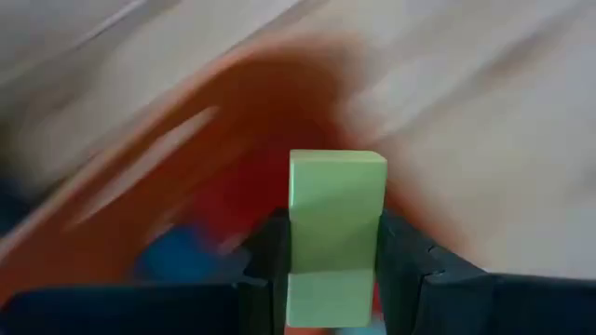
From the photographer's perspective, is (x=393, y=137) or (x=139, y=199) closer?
(x=139, y=199)

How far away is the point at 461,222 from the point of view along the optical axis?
20.3cm

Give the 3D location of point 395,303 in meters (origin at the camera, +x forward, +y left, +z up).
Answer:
(0.078, -0.025, -0.035)

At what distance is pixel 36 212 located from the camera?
151 mm

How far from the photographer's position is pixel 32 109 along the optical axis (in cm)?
14.8

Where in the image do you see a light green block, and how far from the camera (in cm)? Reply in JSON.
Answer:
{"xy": [336, 219], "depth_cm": 9.7}

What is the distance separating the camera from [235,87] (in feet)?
0.547

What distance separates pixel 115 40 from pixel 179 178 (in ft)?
0.254

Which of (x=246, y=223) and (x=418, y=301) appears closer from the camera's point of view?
(x=418, y=301)

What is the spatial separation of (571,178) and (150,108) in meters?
0.287

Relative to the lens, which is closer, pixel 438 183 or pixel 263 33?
pixel 263 33

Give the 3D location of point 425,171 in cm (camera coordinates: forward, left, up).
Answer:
(19.5, -8.1, -0.1)

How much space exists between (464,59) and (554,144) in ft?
0.312

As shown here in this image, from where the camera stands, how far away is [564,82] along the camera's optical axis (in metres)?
0.212

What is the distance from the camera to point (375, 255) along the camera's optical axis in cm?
9.3

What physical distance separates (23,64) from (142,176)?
76 millimetres

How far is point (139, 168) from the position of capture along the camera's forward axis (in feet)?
0.524

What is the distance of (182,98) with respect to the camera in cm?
16.2
